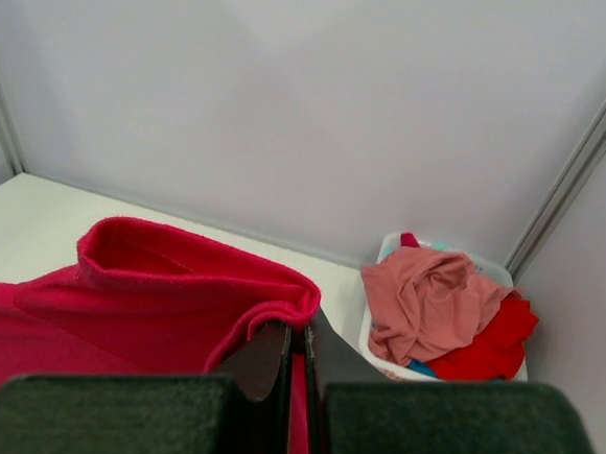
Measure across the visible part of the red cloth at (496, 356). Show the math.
True size: about 8.0 cm
Opposite edges: (478, 334), (513, 376)
Size in pixels = sqrt((513 - 478)^2 + (376 - 334)^2) = 55 px
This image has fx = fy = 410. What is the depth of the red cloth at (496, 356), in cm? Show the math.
Distance from the camera = focal length * true size / size in pixels = 410 * 8.0 / 55 = 59.6 cm
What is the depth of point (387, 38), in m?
0.656
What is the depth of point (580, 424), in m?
0.032
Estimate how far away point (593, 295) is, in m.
0.574
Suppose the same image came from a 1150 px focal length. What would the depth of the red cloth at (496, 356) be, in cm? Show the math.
Distance from the camera = focal length * true size / size in pixels = 1150 * 8.0 / 55 = 167.3 cm
